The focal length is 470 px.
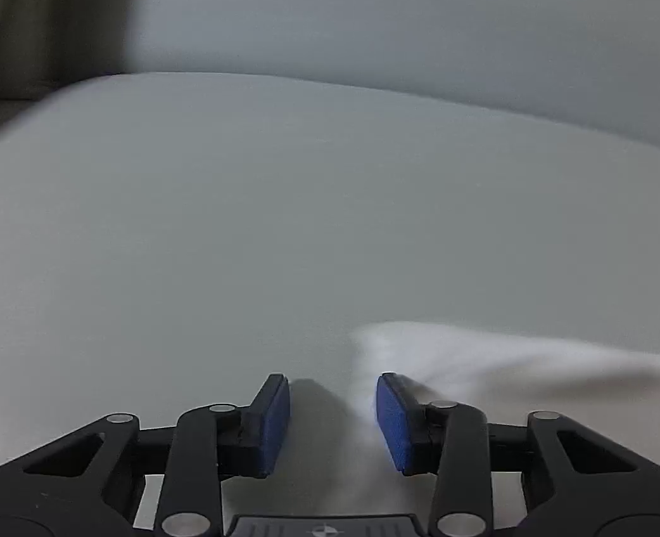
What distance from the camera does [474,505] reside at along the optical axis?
0.065 m

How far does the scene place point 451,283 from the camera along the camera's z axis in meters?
0.209

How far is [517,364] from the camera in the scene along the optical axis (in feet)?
0.535

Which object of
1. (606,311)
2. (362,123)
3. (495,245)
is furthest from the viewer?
(362,123)

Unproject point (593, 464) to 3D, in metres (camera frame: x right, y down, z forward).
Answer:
(0.053, 0.039, 0.078)

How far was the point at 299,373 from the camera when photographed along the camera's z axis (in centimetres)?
17.2

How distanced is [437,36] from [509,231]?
221mm

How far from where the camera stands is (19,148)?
32.9 cm

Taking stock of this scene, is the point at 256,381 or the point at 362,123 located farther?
the point at 362,123

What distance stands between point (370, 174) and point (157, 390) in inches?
6.79

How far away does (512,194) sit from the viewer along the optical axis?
10.17 inches

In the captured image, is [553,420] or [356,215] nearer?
[553,420]

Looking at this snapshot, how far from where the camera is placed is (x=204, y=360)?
17.9 cm

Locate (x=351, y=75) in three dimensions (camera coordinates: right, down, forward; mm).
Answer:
(19, -171, 395)

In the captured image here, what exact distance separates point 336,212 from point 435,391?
0.394ft

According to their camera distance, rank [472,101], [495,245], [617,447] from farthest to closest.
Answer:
[472,101] > [495,245] > [617,447]

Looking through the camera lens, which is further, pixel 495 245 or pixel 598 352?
pixel 495 245

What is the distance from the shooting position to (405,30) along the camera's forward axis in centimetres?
37.0

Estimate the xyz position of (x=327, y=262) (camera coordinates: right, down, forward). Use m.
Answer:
(-0.001, -0.003, 0.220)

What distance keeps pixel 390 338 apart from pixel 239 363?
0.059 metres

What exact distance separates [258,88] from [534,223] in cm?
25.3

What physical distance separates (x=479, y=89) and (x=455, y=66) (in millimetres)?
28

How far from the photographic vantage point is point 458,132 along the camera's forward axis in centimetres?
31.1
